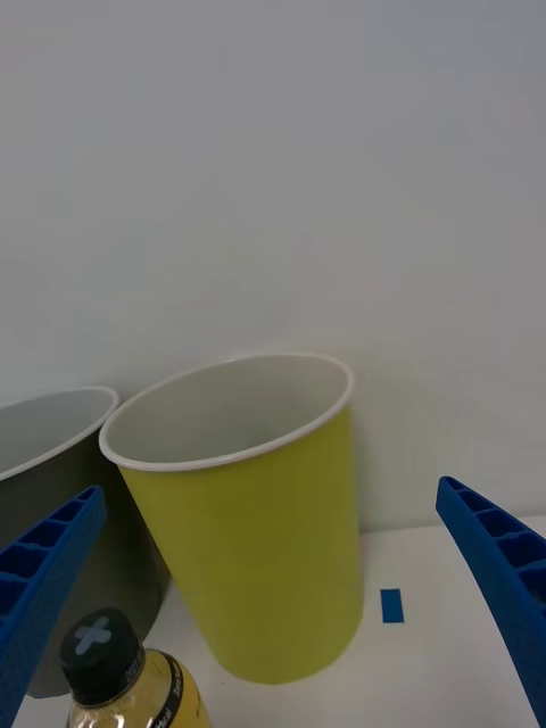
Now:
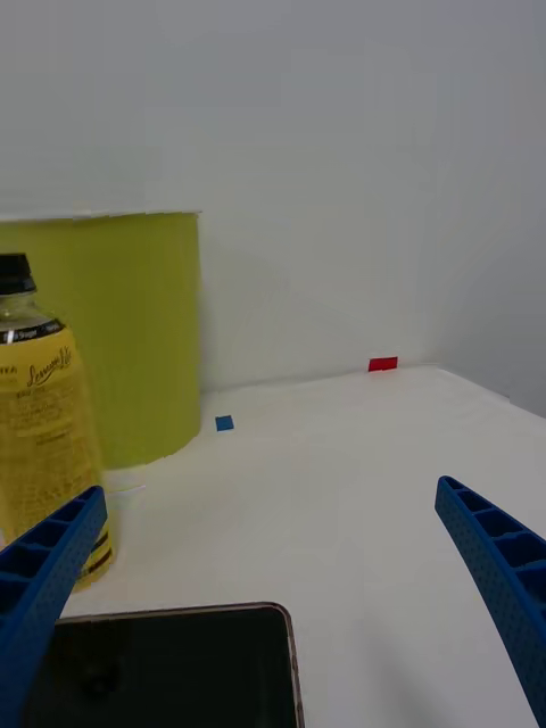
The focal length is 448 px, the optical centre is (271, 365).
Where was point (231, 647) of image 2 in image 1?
out of view
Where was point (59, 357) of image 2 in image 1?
out of view
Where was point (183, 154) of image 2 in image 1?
[333, 280]
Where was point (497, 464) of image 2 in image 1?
out of view
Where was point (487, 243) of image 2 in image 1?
out of view
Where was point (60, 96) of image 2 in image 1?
[195, 240]
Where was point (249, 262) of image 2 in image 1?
[419, 392]
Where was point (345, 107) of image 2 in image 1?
out of view
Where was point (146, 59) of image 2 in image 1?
[283, 182]
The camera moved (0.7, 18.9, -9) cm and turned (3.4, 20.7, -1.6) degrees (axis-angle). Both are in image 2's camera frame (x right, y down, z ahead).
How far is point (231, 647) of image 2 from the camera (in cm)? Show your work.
Match in image 1: out of view, so can't triangulate
Depth by eye ~ 19.5 cm
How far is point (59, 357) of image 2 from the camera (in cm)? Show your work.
Match in image 1: out of view, so can't triangulate
Depth by eye ~ 24.3 cm
